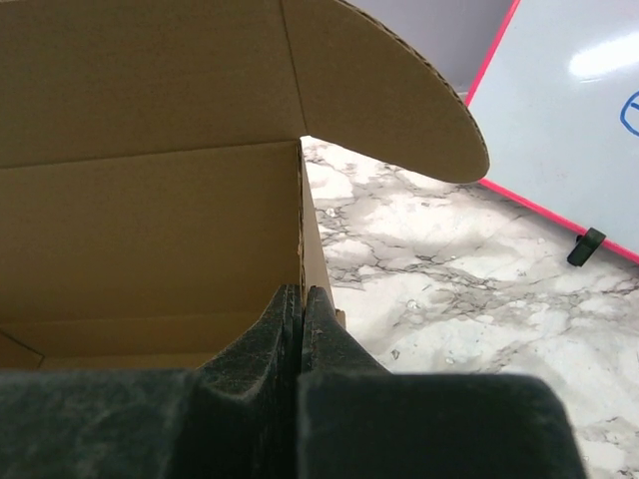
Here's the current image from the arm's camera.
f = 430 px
From where the picture was taken, the surface at (324, 297) is about 5.1 inches away.
From where the picture was taken, the surface at (482, 351) is about 13.0 inches away.
From where the picture was taken, the surface at (55, 275) is about 8.8 inches away.
From where the picture was taken, the surface at (511, 39) is about 14.4 inches away.
